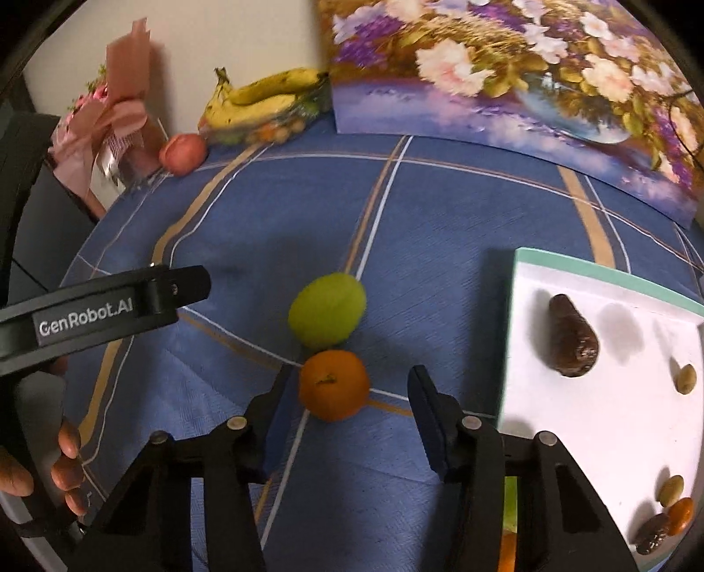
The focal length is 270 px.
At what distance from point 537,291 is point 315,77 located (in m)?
0.348

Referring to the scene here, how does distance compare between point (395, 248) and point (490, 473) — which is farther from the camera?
point (395, 248)

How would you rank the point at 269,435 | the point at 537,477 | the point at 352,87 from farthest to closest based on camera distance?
1. the point at 352,87
2. the point at 269,435
3. the point at 537,477

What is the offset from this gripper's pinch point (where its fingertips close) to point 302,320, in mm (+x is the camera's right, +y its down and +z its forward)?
(-27, -26, 17)

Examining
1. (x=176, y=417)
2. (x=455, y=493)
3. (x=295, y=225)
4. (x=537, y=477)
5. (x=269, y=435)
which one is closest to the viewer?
(x=537, y=477)

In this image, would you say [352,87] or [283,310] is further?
[352,87]

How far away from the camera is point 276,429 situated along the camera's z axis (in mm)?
81

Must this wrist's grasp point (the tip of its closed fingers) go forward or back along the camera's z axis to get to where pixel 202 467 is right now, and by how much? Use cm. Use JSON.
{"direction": "back", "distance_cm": 6.7}

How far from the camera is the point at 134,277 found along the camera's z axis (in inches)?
2.92

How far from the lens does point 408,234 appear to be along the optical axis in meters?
0.198

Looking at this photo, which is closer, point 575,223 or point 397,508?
point 397,508

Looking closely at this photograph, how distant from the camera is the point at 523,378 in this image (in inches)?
5.20

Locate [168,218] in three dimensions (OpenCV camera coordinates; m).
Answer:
(-0.243, -0.112, 0.288)

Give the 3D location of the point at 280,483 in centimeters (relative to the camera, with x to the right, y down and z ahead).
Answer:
(-4.1, 10.6, 12.9)

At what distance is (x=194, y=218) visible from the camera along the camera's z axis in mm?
269

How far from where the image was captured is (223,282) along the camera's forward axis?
0.209 meters

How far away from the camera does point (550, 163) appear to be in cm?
22.7

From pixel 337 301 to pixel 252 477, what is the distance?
0.330 ft

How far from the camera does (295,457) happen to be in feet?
0.446

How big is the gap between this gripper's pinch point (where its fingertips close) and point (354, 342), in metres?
0.038

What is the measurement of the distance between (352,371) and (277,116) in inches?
13.43

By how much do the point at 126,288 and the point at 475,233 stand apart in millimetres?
216

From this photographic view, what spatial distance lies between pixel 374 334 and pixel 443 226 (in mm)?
102

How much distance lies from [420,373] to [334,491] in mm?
87

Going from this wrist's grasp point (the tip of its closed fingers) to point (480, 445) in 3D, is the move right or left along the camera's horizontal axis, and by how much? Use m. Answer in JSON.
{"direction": "right", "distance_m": 0.036}

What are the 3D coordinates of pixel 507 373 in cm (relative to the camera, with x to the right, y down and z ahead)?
(7.6, 3.5, 11.2)

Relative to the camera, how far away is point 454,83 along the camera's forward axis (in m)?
0.211
